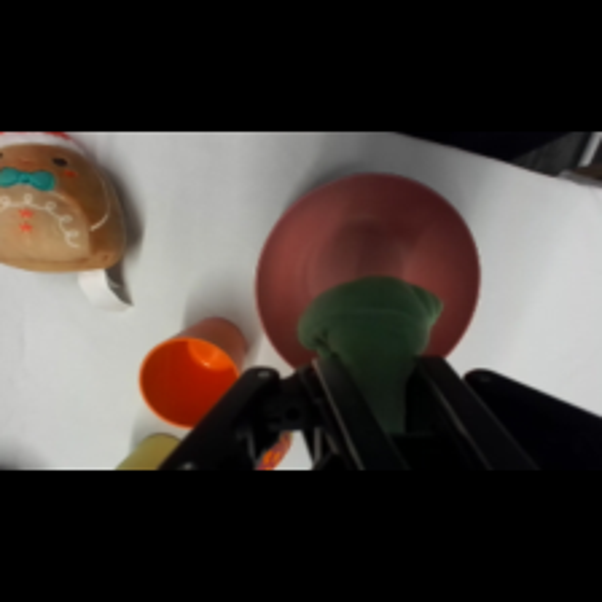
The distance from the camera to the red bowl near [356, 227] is 0.294 metres.
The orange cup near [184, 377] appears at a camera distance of 0.303 metres.
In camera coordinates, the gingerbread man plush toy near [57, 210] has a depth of 0.228 metres.
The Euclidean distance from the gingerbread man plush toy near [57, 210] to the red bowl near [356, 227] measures 0.230 metres.
